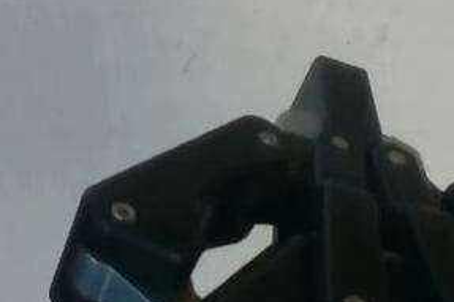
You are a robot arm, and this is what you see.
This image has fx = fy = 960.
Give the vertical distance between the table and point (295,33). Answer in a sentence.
Its height is 0.0 cm.
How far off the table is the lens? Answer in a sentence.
It's 40.5 cm up.
